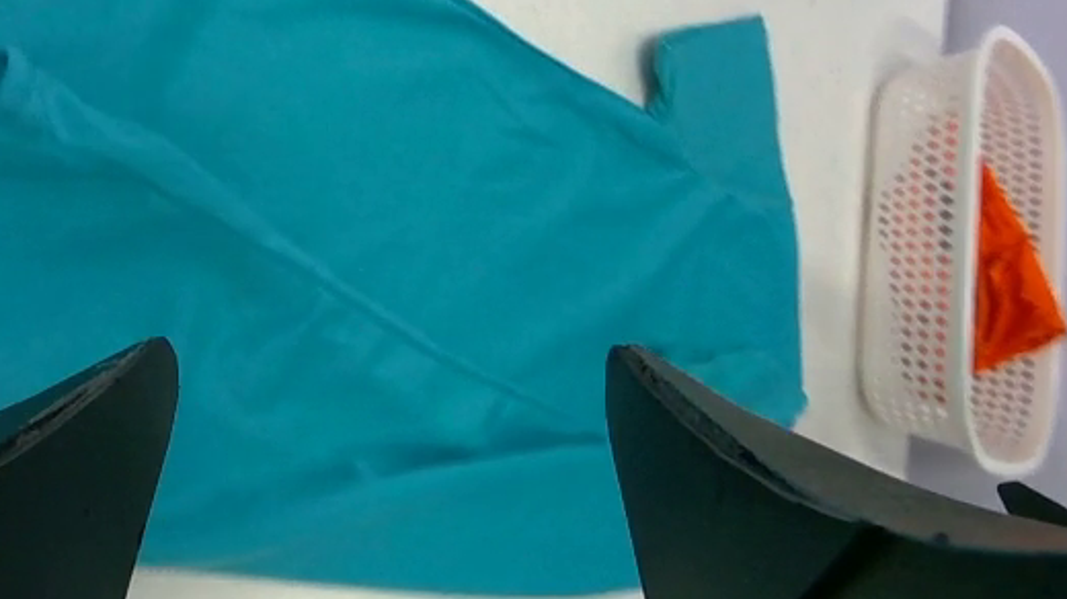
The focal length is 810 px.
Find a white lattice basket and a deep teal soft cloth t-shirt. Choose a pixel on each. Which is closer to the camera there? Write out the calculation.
White lattice basket: pixel (965, 109), depth ~ 60.1 cm
Deep teal soft cloth t-shirt: pixel (130, 95), depth ~ 28.5 cm
Compare the depths: 28.5 < 60.1
Closer: deep teal soft cloth t-shirt
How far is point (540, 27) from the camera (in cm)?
42.2
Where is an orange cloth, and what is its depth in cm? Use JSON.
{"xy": [1020, 316], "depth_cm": 72.4}
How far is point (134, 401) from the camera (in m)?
0.126
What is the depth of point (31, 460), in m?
0.094
